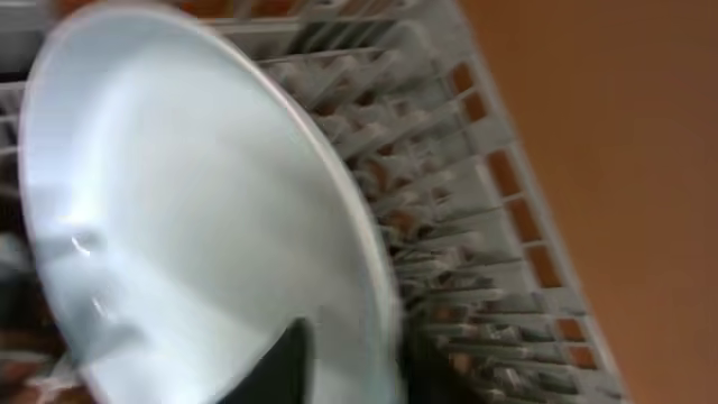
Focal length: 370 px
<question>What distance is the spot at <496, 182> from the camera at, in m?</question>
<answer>The depth is 0.380 m.</answer>
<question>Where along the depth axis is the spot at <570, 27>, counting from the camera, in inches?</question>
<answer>Somewhere near 16.5 in.</answer>
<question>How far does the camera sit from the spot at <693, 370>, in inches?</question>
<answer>Maybe 18.2 in.</answer>
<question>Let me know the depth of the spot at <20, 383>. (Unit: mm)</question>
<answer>Approximately 184 mm.</answer>
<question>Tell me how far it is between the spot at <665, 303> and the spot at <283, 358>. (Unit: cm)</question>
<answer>I'd say 56.7 cm.</answer>
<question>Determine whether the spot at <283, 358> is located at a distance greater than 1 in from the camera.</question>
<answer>Yes.</answer>
